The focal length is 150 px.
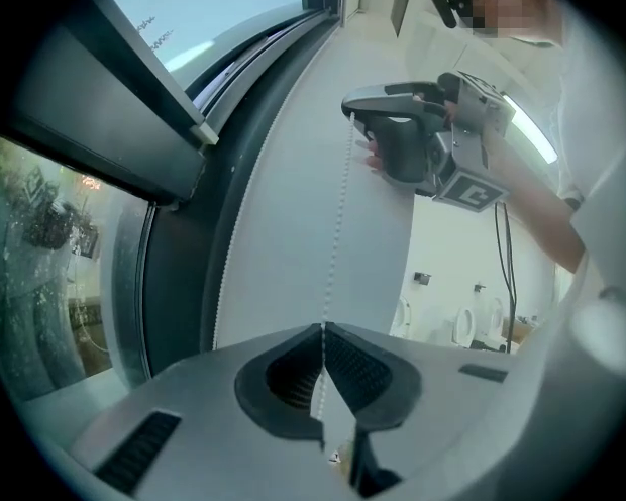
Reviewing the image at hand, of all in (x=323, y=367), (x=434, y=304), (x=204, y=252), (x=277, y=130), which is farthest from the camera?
(x=434, y=304)

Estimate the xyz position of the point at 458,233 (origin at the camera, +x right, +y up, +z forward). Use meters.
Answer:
(2.002, 0.237, 1.594)

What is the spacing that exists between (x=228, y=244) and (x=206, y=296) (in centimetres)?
6.6

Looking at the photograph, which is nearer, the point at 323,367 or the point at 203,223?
the point at 323,367

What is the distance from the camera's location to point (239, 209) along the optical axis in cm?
17.5

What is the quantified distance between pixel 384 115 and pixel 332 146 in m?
0.092

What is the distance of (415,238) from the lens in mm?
1663

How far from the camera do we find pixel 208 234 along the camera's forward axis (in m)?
0.158

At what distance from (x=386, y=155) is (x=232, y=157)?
182 millimetres

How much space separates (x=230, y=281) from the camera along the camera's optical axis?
0.171 meters

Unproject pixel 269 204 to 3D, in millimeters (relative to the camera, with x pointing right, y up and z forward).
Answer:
(-52, 55, 174)

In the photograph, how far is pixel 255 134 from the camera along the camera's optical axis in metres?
0.171

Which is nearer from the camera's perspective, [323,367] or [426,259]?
[323,367]

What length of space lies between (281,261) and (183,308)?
0.460ft

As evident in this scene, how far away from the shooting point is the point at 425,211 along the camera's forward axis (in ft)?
5.551

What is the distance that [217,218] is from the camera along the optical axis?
0.159m

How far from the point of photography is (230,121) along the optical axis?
0.545 feet

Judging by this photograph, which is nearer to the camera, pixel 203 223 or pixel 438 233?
pixel 203 223

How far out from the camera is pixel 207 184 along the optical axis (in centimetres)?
16.1

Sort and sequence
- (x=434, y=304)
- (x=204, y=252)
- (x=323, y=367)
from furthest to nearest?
(x=434, y=304) > (x=204, y=252) > (x=323, y=367)

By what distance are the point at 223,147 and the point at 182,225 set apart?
0.113 metres

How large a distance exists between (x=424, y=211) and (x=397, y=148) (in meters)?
2.116

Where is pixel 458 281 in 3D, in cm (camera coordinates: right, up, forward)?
(192.3, -40.6, 151.3)
